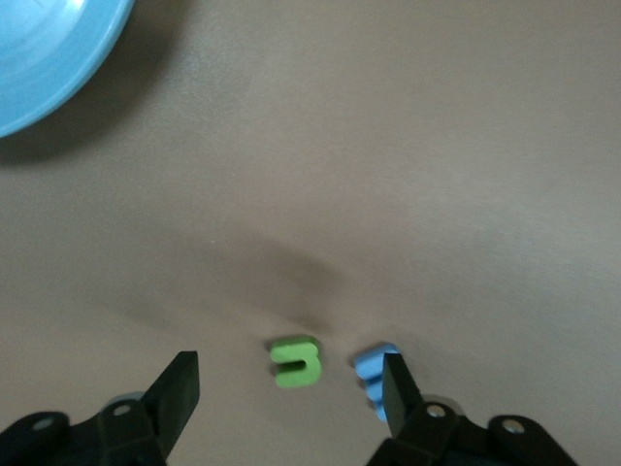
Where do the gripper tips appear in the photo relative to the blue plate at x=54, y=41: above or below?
below
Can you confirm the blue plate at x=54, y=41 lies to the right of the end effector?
no
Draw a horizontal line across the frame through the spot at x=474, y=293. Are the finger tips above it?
no
